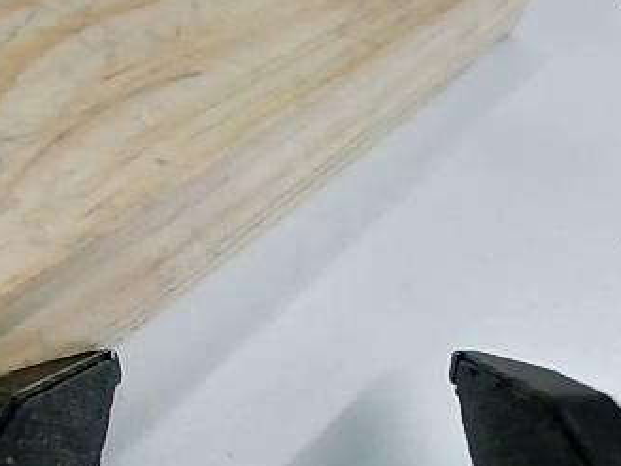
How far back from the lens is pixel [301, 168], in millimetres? 130
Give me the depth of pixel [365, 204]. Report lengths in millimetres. 154
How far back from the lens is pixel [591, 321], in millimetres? 144
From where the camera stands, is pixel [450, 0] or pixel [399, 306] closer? pixel [399, 306]
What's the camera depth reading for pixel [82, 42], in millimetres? 106
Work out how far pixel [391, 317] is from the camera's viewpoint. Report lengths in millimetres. 132
